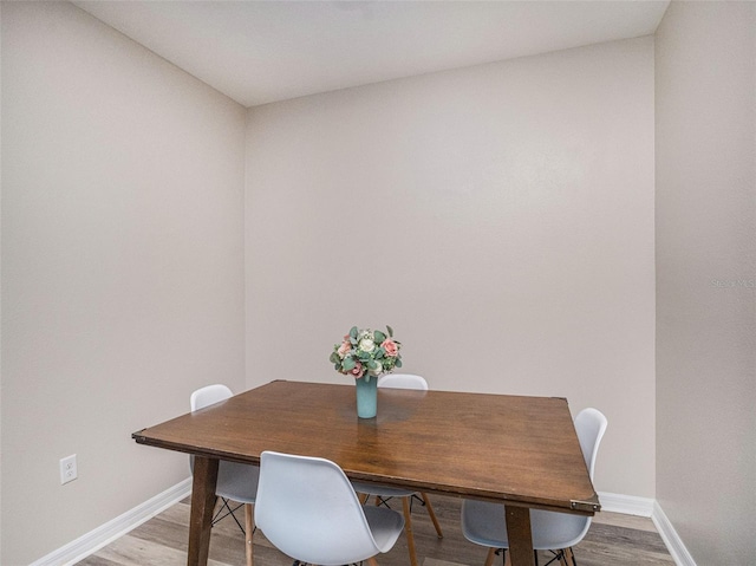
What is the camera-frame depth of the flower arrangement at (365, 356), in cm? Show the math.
Opposite edges: (329, 356), (401, 356)
True size parallel to the image plane ≈ 28.3 cm
Apparent size = 401 - 329 = 72 px
Focal length ≈ 420 px
Depth = focal length × true size / apparent size = 420 × 28.3 / 72 = 165.1 cm
